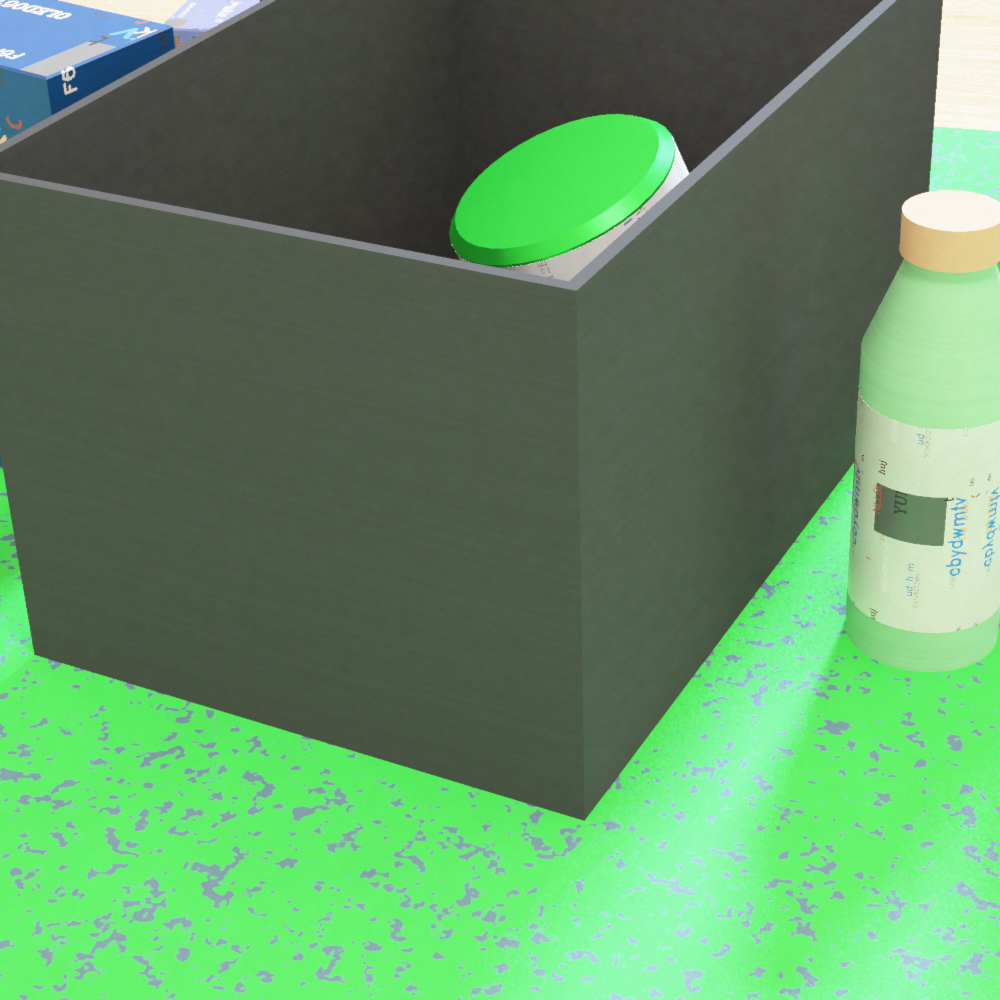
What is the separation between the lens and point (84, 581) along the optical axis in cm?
69.7

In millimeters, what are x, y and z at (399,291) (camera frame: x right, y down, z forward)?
(-26, -55, 583)

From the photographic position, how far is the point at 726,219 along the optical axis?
64.2 cm

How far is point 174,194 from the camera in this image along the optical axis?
73.4 cm

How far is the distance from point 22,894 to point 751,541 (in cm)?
26.0

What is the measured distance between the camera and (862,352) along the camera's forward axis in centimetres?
67.0

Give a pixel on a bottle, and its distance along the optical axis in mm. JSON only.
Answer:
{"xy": [930, 446], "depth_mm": 661}

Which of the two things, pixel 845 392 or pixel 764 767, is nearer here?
pixel 764 767

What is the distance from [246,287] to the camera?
607mm

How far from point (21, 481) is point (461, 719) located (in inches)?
6.28

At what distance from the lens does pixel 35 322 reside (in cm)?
65.2

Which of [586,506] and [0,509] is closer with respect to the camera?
[586,506]

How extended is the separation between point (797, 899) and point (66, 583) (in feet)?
0.825

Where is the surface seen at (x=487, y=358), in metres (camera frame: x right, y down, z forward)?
(-0.003, -0.037, 0.580)

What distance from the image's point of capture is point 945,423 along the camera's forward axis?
656 mm

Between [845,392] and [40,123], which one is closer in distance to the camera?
[40,123]

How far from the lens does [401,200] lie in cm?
87.4

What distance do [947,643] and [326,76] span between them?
0.997ft
